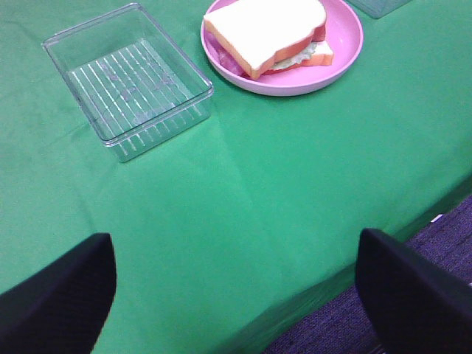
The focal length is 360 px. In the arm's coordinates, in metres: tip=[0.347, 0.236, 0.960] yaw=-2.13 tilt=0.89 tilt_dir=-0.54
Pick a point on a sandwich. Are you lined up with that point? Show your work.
Sandwich: at (264, 37)
Going straight down, the gripper lands at: (233, 329)
Gap right in the picture ≈ 0.037 m
Gap up in the picture ≈ 0.331 m
Picture right, in the arm's axes = (cos(yaw), sin(yaw)) = (cos(-2.13), sin(-2.13)) = (-0.531, -0.848)
Picture up, in the arm's axes = (-sin(yaw), cos(yaw)) = (0.848, -0.531)
Move = gap right * picture right + gap up * picture up = 0.037 * (-0.531, -0.848) + 0.331 * (0.848, -0.531) = (0.261, -0.207) m
Goal = tip + move = (0.347, 0.236) + (0.261, -0.207) = (0.608, 0.029) m
Distance to move = sqrt(0.261^2 + (-0.207)^2) = 0.333 m
Lined up (within 0.02 m)? 0.333 >= 0.02, so no
